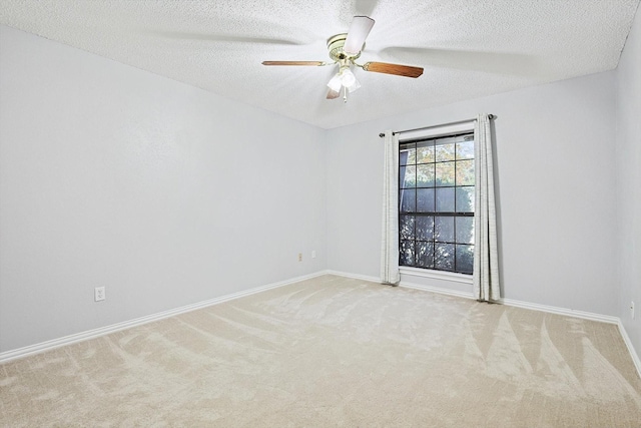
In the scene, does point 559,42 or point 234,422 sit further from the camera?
point 559,42

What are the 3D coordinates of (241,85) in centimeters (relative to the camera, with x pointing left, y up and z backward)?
(85, 139, -344)

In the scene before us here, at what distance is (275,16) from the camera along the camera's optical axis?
7.27 ft

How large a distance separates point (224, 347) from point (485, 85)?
3661 mm

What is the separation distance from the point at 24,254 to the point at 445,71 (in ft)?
12.8

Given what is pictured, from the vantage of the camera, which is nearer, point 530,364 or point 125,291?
point 530,364

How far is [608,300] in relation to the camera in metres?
3.06

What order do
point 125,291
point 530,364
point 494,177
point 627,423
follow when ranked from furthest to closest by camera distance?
point 494,177 → point 125,291 → point 530,364 → point 627,423

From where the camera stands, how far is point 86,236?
269 centimetres

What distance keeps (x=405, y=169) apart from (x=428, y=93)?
125cm

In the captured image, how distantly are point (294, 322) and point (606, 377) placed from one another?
2.30m

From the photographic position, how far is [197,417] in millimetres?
1651

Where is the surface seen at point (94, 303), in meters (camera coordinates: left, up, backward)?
(1.94, -0.76, -2.73)

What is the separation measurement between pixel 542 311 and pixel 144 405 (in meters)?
3.69

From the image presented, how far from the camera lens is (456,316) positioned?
3.20m

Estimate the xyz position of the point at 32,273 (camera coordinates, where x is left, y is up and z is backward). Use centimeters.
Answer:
(218, -45, -241)

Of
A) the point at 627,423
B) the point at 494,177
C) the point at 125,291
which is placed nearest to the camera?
the point at 627,423

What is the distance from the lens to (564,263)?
330cm

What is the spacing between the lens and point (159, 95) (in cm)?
319

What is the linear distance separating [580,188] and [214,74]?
3843 mm

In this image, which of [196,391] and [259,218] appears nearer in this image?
[196,391]

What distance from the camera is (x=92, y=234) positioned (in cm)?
272

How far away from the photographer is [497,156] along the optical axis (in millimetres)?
3703
